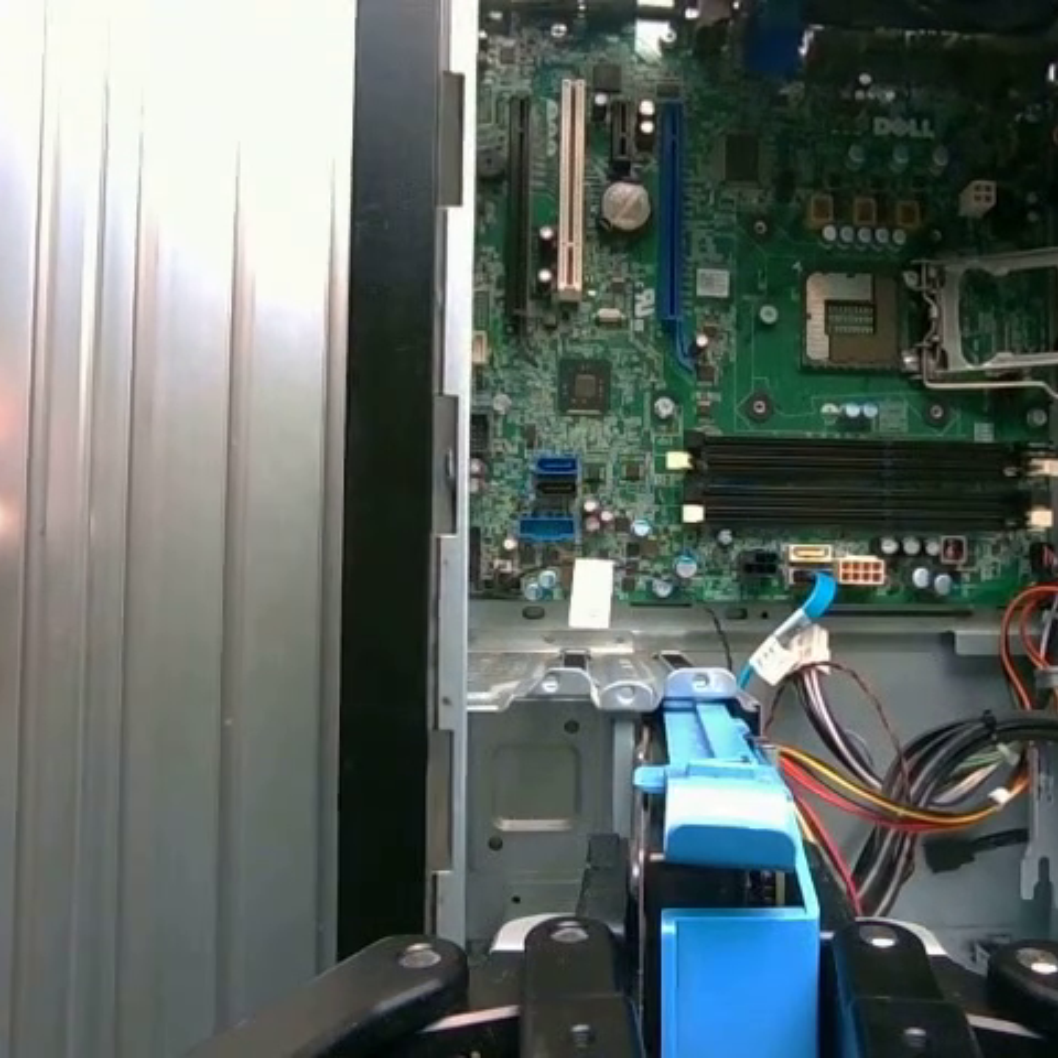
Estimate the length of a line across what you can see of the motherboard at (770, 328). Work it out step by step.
Actual span: about 21.6 cm
Endpoints: (765, 598), (775, 76)
Span in the image = sqrt((775 - 765)^2 + (598 - 76)^2) = 522 px
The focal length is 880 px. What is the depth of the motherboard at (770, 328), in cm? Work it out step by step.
Depth = focal length * actual span / span in the image = 880 * 21.6 / 522 = 36.4 cm
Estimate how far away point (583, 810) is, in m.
0.361
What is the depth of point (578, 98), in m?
0.347
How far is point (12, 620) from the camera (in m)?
0.352
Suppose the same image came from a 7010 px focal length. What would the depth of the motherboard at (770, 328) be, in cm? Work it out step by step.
Depth = focal length * actual span / span in the image = 7010 * 21.6 / 522 = 290.1 cm
